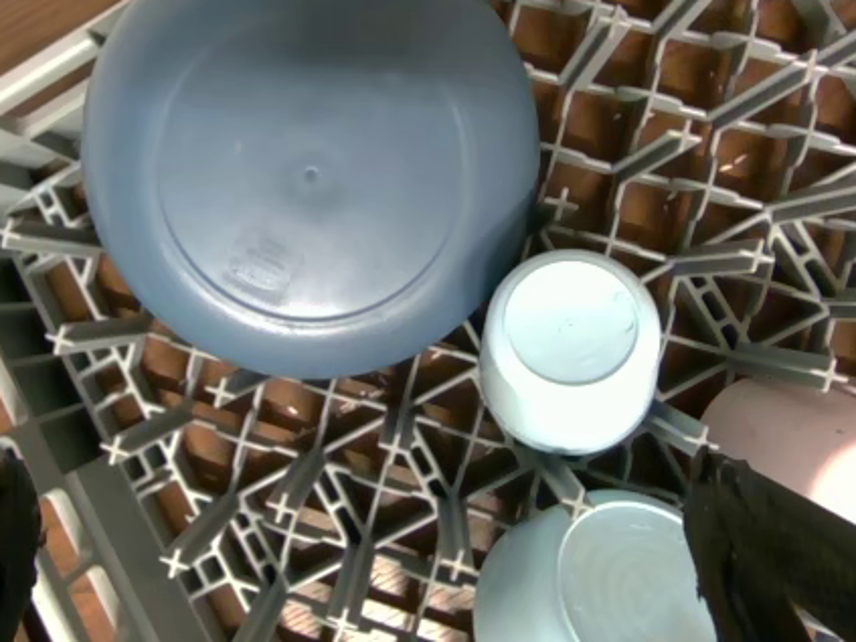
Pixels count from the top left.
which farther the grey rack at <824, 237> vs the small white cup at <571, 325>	grey rack
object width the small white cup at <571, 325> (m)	0.061
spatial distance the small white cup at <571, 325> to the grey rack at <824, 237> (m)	0.191
